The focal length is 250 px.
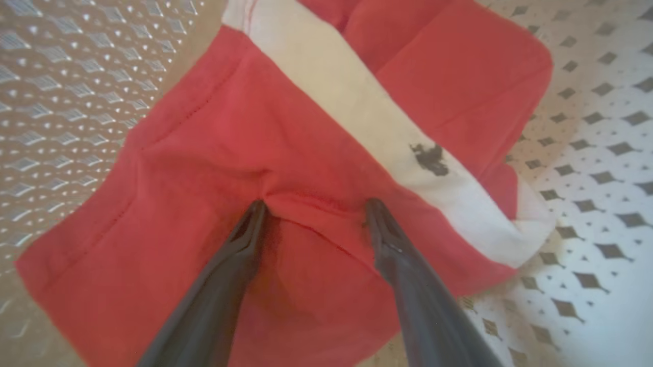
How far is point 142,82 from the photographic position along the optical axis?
0.412 feet

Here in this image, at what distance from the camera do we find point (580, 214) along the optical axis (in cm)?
9.7

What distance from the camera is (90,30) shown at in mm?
91

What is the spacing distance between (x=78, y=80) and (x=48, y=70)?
1.2cm

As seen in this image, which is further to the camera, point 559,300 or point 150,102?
point 150,102

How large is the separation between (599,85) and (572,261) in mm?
71

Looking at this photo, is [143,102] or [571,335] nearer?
[571,335]

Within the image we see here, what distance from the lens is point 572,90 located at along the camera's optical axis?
10.4cm

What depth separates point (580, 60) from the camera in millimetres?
96

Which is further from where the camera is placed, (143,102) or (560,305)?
(143,102)

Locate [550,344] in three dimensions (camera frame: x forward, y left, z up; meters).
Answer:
(0.085, -0.082, -0.061)

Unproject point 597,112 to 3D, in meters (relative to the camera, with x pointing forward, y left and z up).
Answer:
(0.097, -0.113, 0.027)

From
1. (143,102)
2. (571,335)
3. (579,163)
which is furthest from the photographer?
(143,102)

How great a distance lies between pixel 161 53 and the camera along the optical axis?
125 millimetres

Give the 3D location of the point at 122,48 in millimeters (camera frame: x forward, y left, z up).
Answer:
(107, 90, 57)

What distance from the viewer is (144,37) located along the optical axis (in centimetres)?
11.3

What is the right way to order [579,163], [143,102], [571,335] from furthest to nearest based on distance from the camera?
[143,102] → [579,163] → [571,335]

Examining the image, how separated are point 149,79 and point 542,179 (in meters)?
0.203

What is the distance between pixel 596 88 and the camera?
95 mm

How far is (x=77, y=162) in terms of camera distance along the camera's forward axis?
0.382 feet

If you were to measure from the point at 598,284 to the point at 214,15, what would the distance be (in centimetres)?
20.7

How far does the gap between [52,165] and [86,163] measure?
15 mm

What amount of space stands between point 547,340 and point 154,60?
0.209 metres
